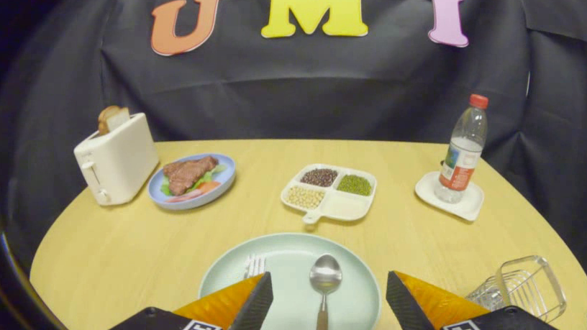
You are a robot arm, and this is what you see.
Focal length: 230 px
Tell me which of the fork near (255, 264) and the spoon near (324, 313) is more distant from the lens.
The fork, I'd say.
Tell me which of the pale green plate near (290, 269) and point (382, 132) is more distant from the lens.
Point (382, 132), I'd say.
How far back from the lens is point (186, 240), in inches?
The depth is 12.8 inches.
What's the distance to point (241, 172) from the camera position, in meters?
Approximately 0.524 meters.
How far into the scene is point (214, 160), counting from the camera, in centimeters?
I'd estimate 52.3 centimeters.
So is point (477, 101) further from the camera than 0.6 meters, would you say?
No.
